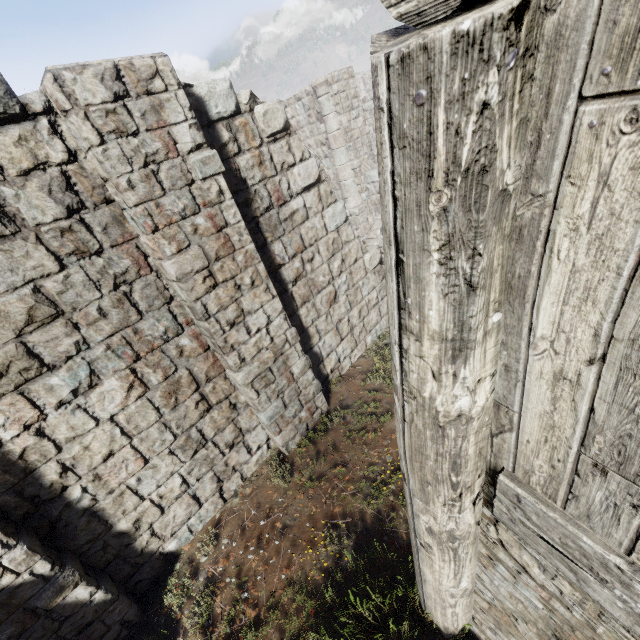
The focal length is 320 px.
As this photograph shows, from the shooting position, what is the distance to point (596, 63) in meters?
0.78

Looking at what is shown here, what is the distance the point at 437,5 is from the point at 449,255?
70cm

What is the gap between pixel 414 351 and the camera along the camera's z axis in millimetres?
1420

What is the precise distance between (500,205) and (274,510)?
575 cm

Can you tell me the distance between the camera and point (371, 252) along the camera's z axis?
7641 mm

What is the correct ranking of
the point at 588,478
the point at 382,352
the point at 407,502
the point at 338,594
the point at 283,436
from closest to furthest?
the point at 588,478 < the point at 407,502 < the point at 338,594 < the point at 283,436 < the point at 382,352

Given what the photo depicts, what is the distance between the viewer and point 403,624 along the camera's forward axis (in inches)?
134

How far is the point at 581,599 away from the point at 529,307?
5.70 ft

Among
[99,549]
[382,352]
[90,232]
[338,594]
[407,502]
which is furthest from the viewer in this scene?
[382,352]

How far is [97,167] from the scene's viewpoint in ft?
11.9

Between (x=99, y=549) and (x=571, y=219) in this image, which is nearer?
(x=571, y=219)

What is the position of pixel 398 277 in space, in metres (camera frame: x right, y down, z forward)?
(0.31, -0.17, 1.27)

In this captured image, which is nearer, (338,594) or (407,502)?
(407,502)

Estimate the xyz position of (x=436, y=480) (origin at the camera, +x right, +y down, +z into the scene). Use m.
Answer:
(0.67, 0.92, 1.83)

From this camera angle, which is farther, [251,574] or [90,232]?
[251,574]

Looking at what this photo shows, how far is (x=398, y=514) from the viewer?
463cm

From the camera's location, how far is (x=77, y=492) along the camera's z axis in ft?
13.5

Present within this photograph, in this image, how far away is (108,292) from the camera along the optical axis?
3996 mm

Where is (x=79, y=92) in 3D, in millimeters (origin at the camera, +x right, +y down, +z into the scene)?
(-2404, -2274, 3199)

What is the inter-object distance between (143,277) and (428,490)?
4105 millimetres

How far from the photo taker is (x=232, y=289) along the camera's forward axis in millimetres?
4766

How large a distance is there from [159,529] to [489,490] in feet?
16.9

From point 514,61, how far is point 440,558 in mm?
2917
